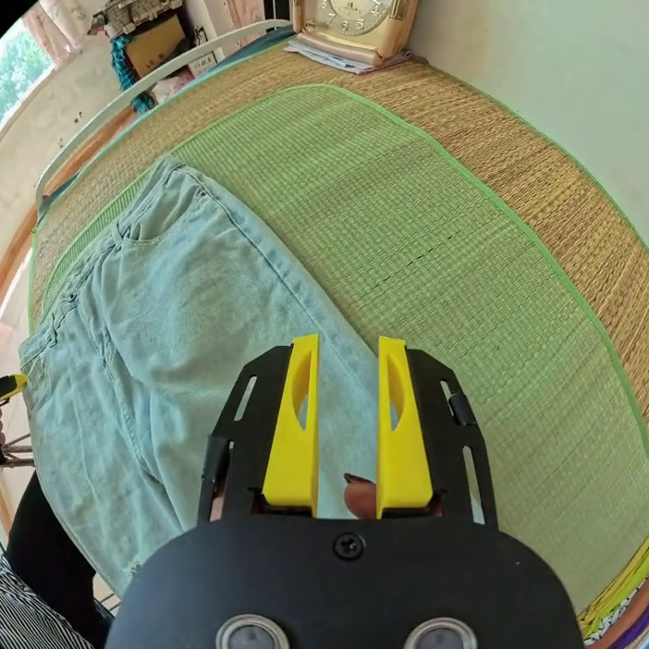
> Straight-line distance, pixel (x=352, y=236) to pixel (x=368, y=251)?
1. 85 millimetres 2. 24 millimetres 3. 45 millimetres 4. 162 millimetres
2.
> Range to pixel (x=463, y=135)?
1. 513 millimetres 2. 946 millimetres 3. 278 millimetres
3.
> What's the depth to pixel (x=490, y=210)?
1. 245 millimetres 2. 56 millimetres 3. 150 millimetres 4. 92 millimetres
1.
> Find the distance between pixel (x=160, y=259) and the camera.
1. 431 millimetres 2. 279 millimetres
2.
